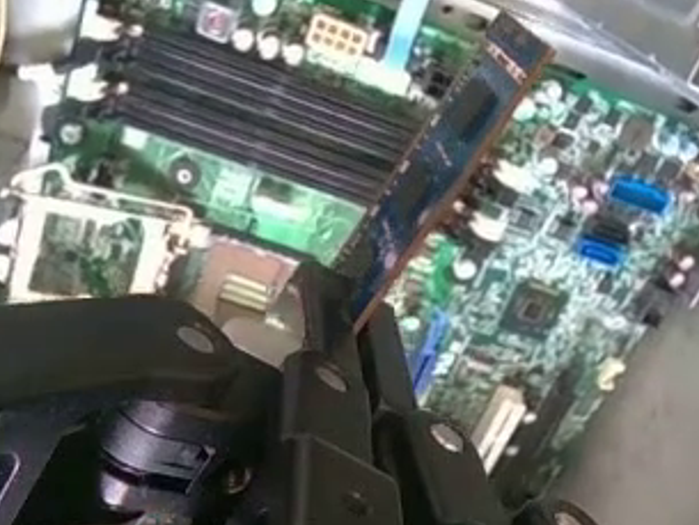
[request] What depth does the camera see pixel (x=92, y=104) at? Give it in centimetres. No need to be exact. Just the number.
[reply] 32
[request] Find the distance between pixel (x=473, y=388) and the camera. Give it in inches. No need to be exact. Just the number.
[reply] 15
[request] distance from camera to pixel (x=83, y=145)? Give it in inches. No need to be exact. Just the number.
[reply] 13
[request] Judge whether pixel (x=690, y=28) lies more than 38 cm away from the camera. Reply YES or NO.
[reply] NO
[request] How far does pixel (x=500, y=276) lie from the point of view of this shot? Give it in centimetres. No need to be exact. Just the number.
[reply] 36
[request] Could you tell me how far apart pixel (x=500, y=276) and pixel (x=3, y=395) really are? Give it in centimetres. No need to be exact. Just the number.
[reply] 29
